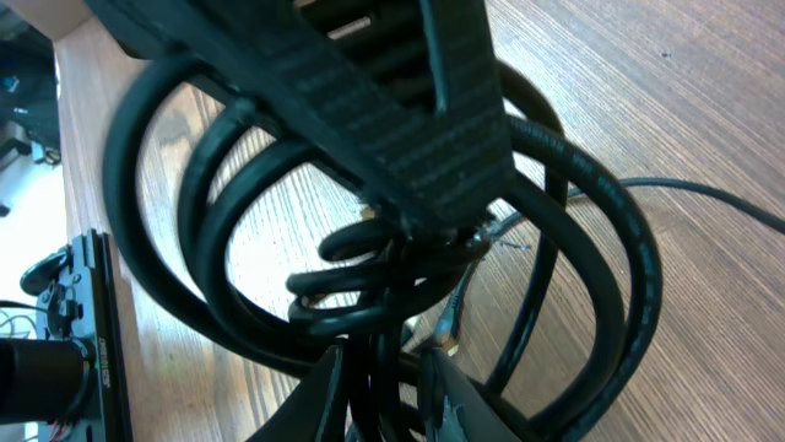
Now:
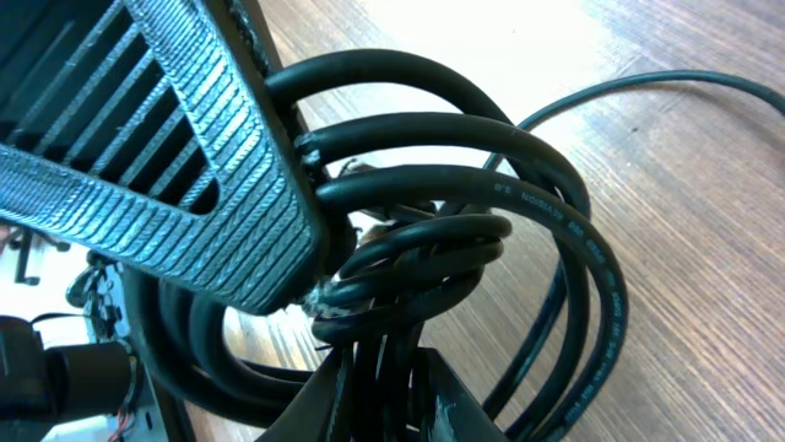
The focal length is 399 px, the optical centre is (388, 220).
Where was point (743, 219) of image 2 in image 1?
[715, 343]
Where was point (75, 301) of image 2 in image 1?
[30, 288]
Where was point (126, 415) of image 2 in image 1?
[64, 426]
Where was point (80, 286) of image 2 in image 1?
[40, 273]
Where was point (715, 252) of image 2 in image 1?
[688, 368]
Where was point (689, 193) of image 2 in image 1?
[672, 309]
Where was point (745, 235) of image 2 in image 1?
[714, 358]
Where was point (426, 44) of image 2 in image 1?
hidden
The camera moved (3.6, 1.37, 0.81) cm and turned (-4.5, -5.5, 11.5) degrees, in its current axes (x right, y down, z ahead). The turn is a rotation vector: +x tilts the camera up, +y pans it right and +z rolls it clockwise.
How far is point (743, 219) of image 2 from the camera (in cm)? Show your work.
Same point in image 1: (715, 343)
Lens distortion: small
With the camera's turn undone = (715, 343) rotated by (4.5, 5.5, -11.5) degrees = (796, 243)
Shift in x = 796 - 743 = 53 px
Pixels from centre = 796 - 388 = 408 px
Depth = (focal length * move right - pixels from centre * move ahead) / shift = (399 * 3.6 - 408 * 0.81) / 53 = (1436.4 - 330.48) / 53 = 1105.92 / 53 = 20.9 cm
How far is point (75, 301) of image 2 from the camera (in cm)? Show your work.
Same point in image 1: (30, 288)
Lens distortion: small
With the camera's turn undone = (30, 288) rotated by (4.5, 5.5, -11.5) degrees = (114, 312)
Shift in x = 114 - 75 = 39 px
Pixels from centre = 114 - 388 = -274 px
Depth = (focal length * move right - pixels from centre * move ahead) / shift = (399 * 3.6 - (-274) * 0.81) / 39 = (1436.4 - (-221.94)) / 39 = 1658.34 / 39 = 42.5 cm
